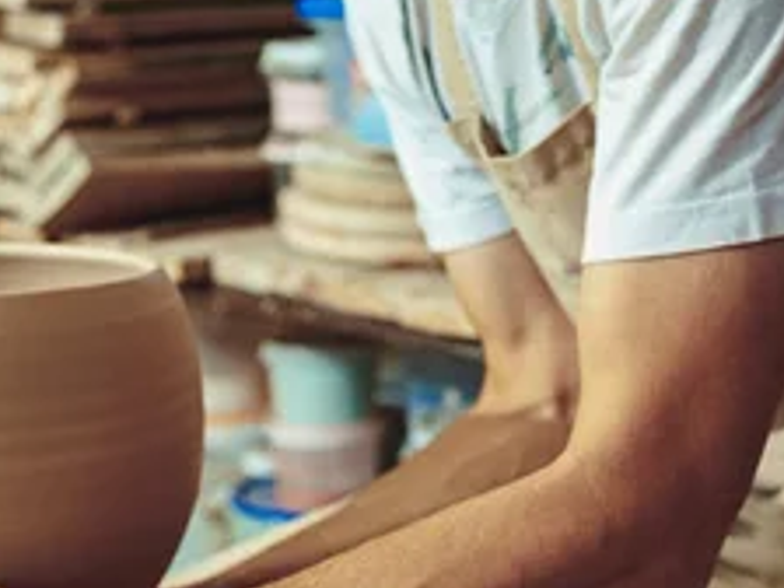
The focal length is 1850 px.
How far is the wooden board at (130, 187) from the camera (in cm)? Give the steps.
Opposite edges: (21, 208), (272, 173)
Actual size ≈ 34.6 cm
Size in pixels = √((272 − 21)² + (208 − 173)²) = 253 px
Distance = focal length × actual size ÷ size in pixels = 1850 × 34.6 ÷ 253 = 253.0 cm
